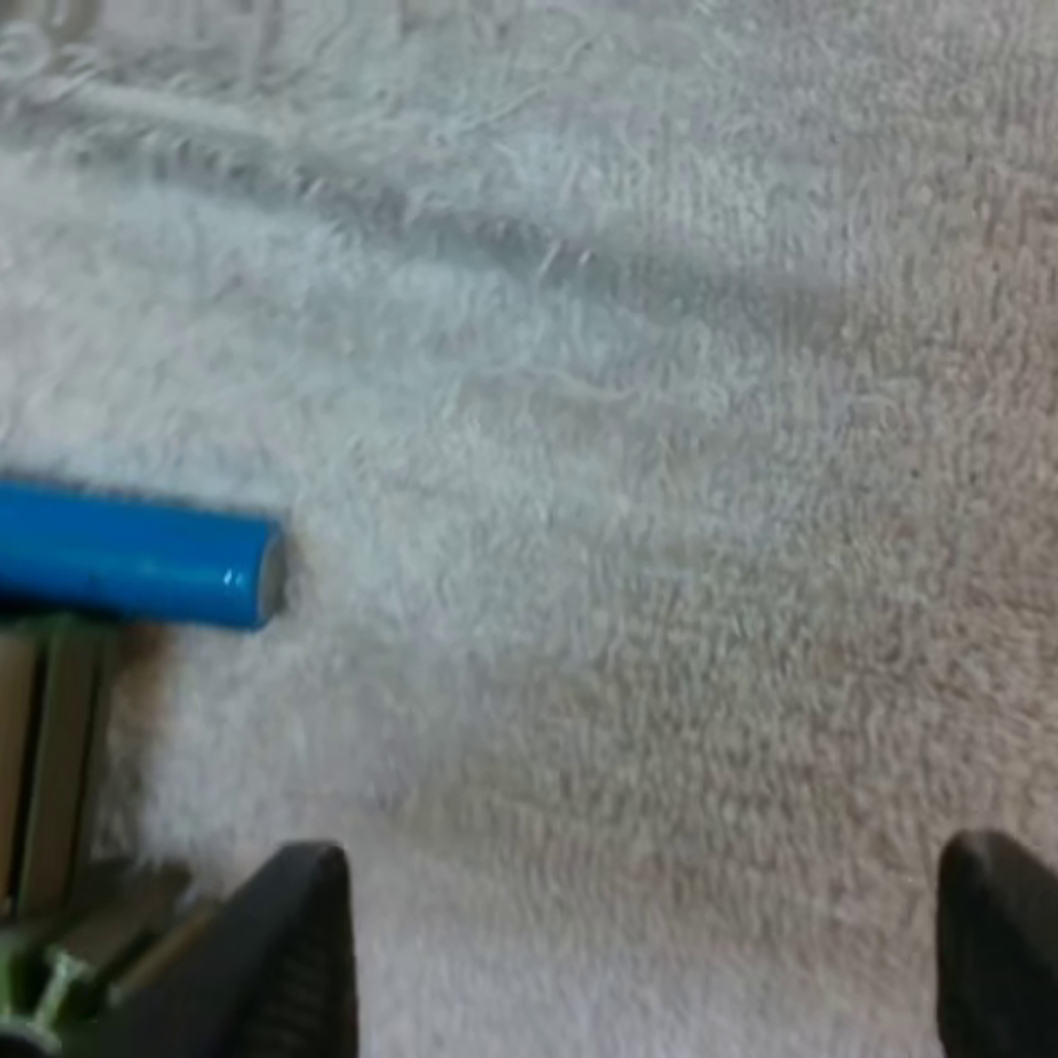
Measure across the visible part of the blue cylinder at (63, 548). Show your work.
Physical span ≈ 1.8 cm
Edges: (56, 601), (73, 488)
Span in the image = √((73 − 56)² + (601 − 488)²) = 114 px
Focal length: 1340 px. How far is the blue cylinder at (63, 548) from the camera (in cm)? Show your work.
Distance from the camera = focal length × physical span / span in the image = 1340 × 1.8 / 114 = 21.2 cm
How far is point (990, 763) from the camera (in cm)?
21.3
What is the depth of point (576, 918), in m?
0.22
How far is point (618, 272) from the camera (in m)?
0.21
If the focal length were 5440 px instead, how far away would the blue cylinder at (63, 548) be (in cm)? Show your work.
Distance from the camera = focal length × physical span / span in the image = 5440 × 1.8 / 114 = 85.9 cm
